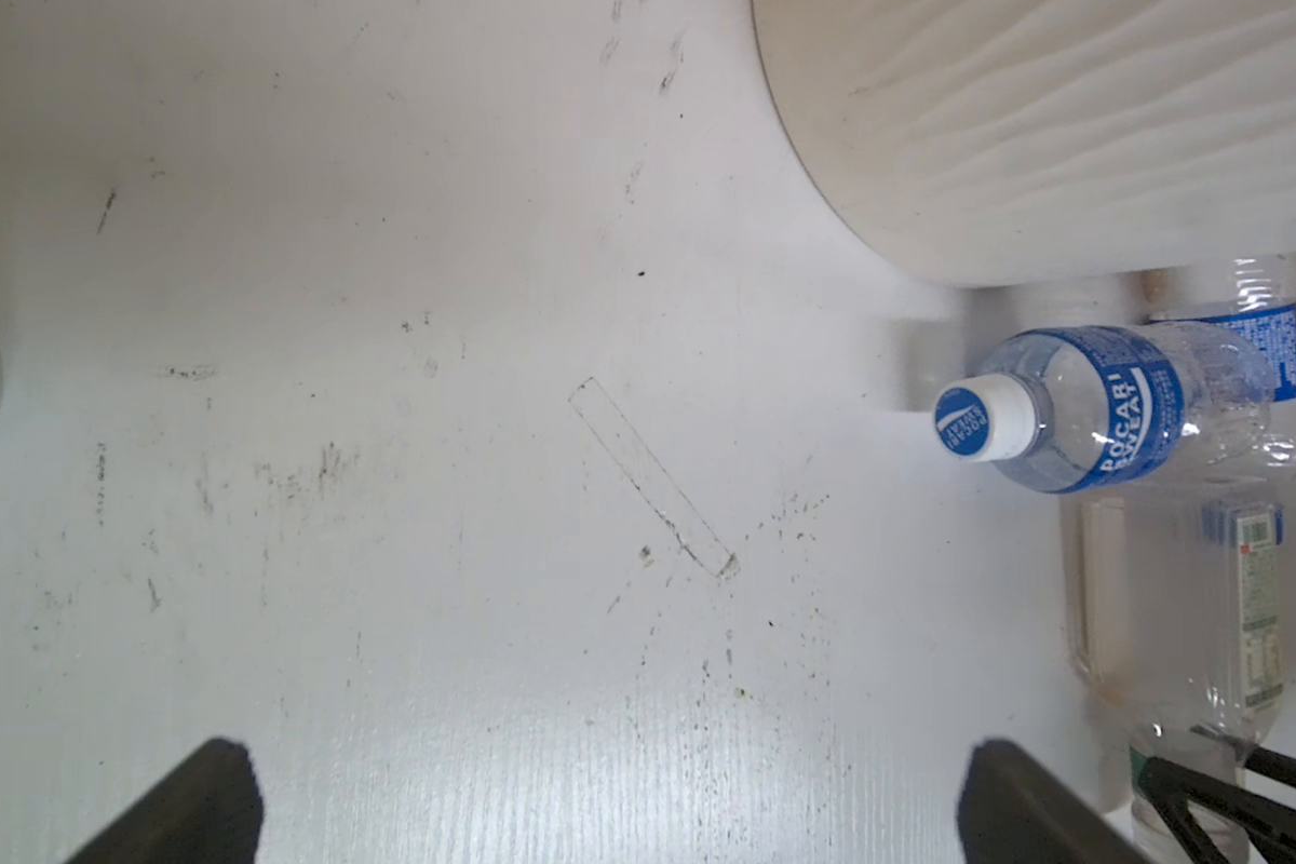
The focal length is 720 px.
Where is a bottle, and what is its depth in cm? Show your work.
Pixel: (1085, 405)
Edge pixels: (1100, 326), (1109, 483)
Span in pixels = sqrt((1109 - 1100)^2 + (483 - 326)^2) = 157 px
Actual span: about 5.7 cm
Depth = focal length * actual span / span in pixels = 720 * 5.7 / 157 = 26.1 cm
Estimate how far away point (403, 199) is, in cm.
22.4
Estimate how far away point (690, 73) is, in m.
0.271
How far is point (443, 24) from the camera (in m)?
0.233
